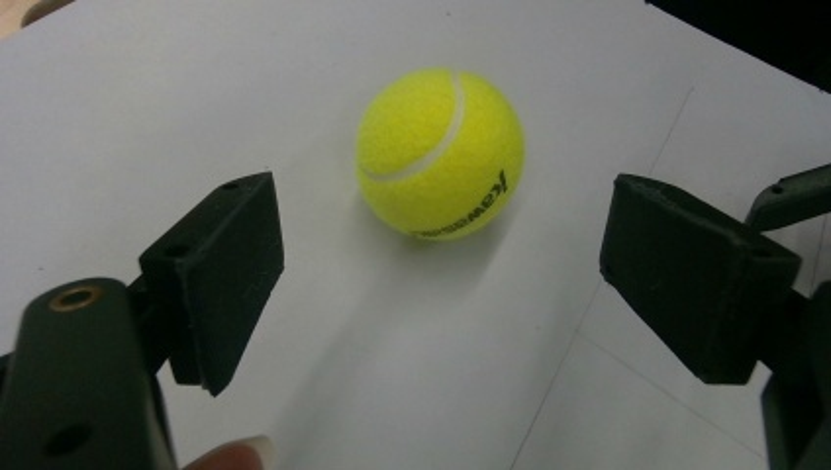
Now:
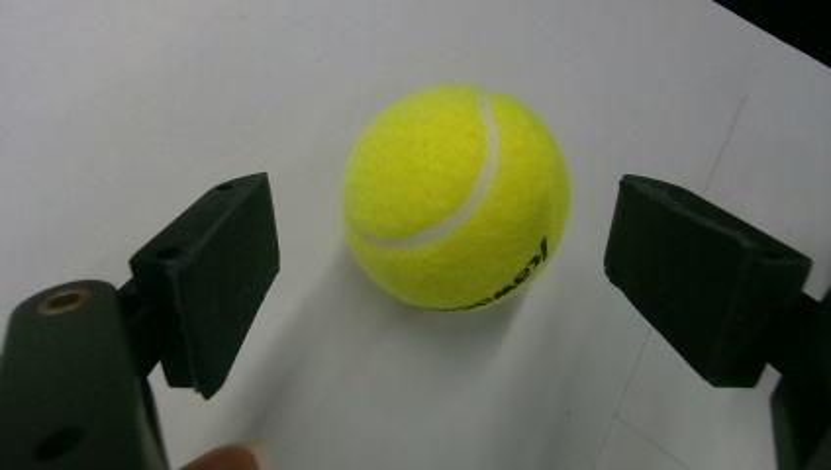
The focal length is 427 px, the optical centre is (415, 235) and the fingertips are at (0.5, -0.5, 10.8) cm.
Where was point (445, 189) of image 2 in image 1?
[427, 132]
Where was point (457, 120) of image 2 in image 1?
[435, 87]
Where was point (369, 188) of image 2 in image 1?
[374, 138]
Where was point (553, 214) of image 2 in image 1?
[508, 153]
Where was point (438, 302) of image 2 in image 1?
[426, 222]
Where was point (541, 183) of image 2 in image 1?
[497, 129]
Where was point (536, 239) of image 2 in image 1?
[495, 170]
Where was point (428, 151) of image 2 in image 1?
[415, 108]
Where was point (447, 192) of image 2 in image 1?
[429, 134]
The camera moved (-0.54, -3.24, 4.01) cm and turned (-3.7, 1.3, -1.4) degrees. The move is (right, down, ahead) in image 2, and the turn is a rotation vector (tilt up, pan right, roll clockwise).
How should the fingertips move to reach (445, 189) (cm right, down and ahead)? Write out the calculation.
Same point in image 1: (427, 132)
Lens distortion: small
Corrected for the turn = (427, 132) rotated by (3.7, -1.3, 1.4) degrees = (420, 103)
Disparity in y = 103 − 189 = -86 px
Pixels from centre = 103 − 235 = -132 px
Depth = (focal length × move down − pixels from centre × move ahead) ÷ disparity = (427 × (-3.24) − (-132) × 4.01) ÷ (-86) = (-1383.48 − (-529.32)) ÷ (-86) = -854.16 ÷ (-86) = 9.9 cm
Right of the camera = (x − centre x) × depth ÷ focal length = (445 − 415) × 9.9 ÷ 427 = 0.7 cm
Down from the camera = (y − centre y) × depth ÷ focal length = (189 − 235) × 9.9 ÷ 427 = -1.1 cm
From the fingertips = (right, down, depth) − fingertips = (0.7, -1.1, 9.9) − (0.5, -0.5, 10.8) = (0.2, -0.6, -0.9) cm
If I closed now, would that point be between the fingertips? yes
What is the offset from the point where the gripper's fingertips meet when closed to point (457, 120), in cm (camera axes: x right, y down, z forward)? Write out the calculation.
Same point in image 1: (435, 87)
Lens distortion: small
Corrected for the turn = (435, 87) rotated by (3.7, -1.3, 1.4) degrees = (430, 56)
Disparity in y = 56 − 120 = -64 px
Pixels from centre = 56 − 235 = -179 px
Depth = (focal length × move down − pixels from centre × move ahead) ÷ disparity = (427 × (-3.24) − (-179) × 4.01) ÷ (-64) = (-1383.48 − (-717.79)) ÷ (-64) = -665.69 ÷ (-64) = 10.4 cm
Right of the camera = (x − centre x) × depth ÷ focal length = (457 − 415) × 10.4 ÷ 427 = 1.0 cm
Down from the camera = (y − centre y) × depth ÷ focal length = (120 − 235) × 10.4 ÷ 427 = -2.8 cm
From the fingertips = (right, down, depth) − fingertips = (1.0, -2.8, 10.4) − (0.5, -0.5, 10.8) = (0.5, -2.3, -0.4) cm
If I closed now, would that point be between the fingertips? no
